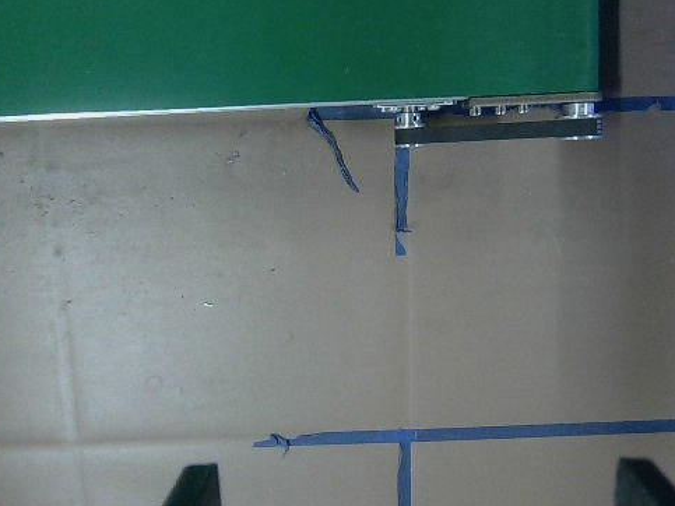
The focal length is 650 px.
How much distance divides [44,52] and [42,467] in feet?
1.00

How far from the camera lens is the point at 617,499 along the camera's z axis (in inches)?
5.63

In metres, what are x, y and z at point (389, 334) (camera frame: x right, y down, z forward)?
(0.038, 0.060, 0.475)

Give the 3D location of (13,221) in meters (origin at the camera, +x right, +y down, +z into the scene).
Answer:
(-0.227, -0.022, 0.466)

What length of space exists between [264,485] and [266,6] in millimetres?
341

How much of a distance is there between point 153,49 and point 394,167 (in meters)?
0.17

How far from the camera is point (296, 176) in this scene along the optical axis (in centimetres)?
45.7

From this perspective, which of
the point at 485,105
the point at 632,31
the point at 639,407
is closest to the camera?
the point at 485,105

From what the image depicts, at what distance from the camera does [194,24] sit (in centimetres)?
37.3

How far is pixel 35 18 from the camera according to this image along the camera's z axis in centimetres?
37.5

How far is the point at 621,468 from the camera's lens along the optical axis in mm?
140

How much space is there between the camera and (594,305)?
0.47 metres

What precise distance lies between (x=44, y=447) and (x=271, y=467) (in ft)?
0.56

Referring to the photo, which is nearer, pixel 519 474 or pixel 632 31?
pixel 632 31

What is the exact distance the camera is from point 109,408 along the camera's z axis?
489 mm

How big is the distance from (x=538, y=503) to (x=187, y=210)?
343 mm

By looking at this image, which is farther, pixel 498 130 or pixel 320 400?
pixel 320 400

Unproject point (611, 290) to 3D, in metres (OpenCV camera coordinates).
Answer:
(0.199, 0.027, 0.466)

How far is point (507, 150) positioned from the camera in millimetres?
450

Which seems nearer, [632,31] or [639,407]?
[632,31]

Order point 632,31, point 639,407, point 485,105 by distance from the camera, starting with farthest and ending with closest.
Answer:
point 639,407 > point 632,31 > point 485,105

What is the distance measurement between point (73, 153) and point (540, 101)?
313mm

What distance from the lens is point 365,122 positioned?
44.9cm
